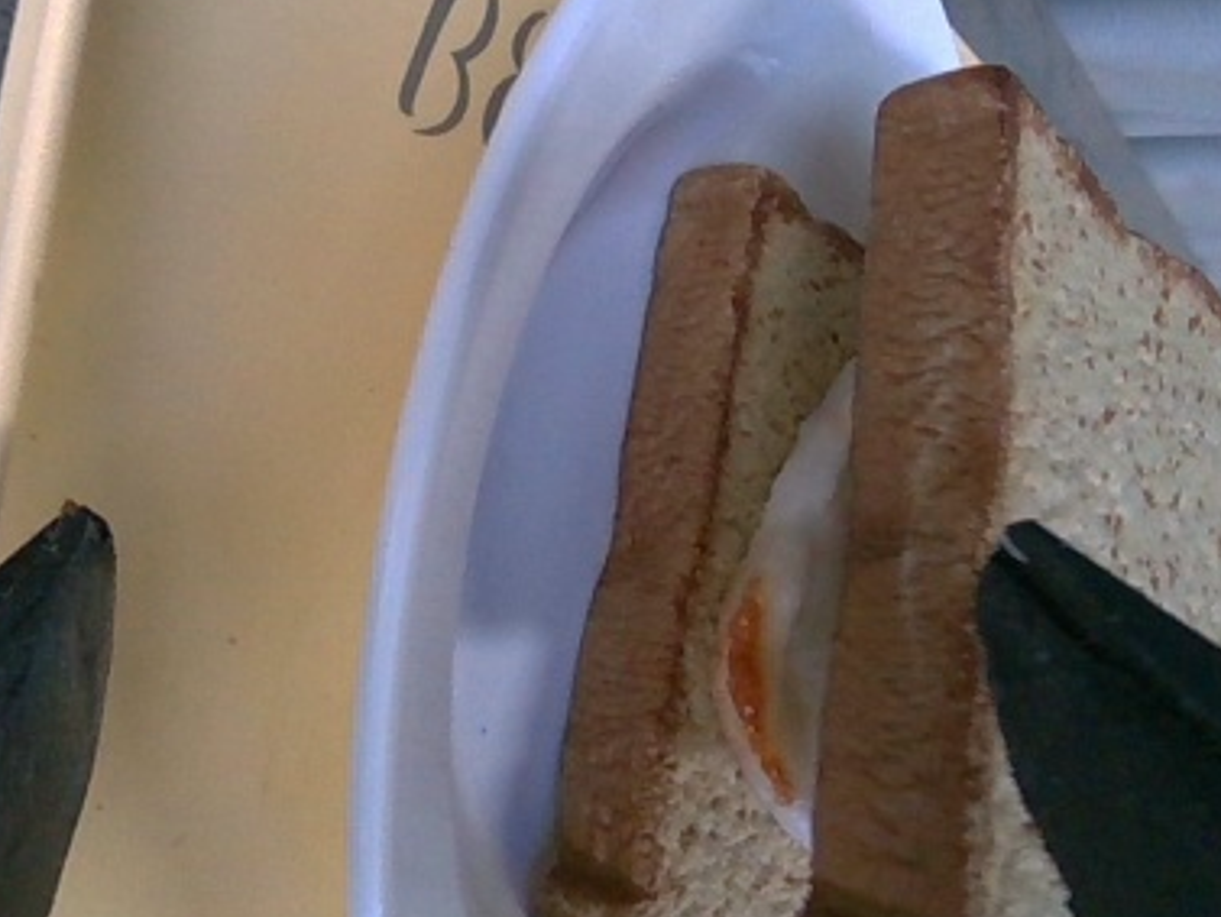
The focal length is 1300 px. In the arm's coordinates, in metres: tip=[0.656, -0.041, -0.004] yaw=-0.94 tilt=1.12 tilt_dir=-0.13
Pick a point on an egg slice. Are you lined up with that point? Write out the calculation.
Egg slice: at (782, 607)
Spot straight below the gripper: (428, 553)
Offset right in the picture ≈ 0.087 m
Offset up in the picture ≈ -0.008 m
Picture right, in the arm's axes = (cos(yaw), sin(yaw)) = (cos(-0.94), sin(-0.94)) = (0.590, -0.808)
Picture up, in the arm's axes = (-sin(yaw), cos(yaw)) = (0.808, 0.590)
Move = offset right * picture right + offset up * picture up = 0.087 * (0.590, -0.808) + (-0.008) * (0.808, 0.590) = (0.045, -0.075) m
Goal = tip + move = (0.656, -0.041) + (0.045, -0.075) = (0.701, -0.116) m
Distance to move = sqrt(0.045^2 + (-0.075)^2) = 0.087 m
Lined up (within 0.02 m)? 0.087 >= 0.02, so no
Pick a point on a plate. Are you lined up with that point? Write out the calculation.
Plate: at (759, 4)
Spot straight below the gripper: (428, 553)
Offset right in the picture ≈ 0.071 m
Offset up in the picture ≈ 0.073 m
Picture right, in the arm's axes = (cos(yaw), sin(yaw)) = (cos(-0.94), sin(-0.94)) = (0.590, -0.808)
Picture up, in the arm's axes = (-sin(yaw), cos(yaw)) = (0.808, 0.590)
Move = offset right * picture right + offset up * picture up = 0.071 * (0.590, -0.808) + 0.073 * (0.808, 0.590) = (0.101, -0.014) m
Goal = tip + move = (0.656, -0.041) + (0.101, -0.014) = (0.757, -0.055) m
Distance to move = sqrt(0.101^2 + (-0.014)^2) = 0.102 m
Lined up (within 0.02 m)? 0.102 >= 0.02, so no
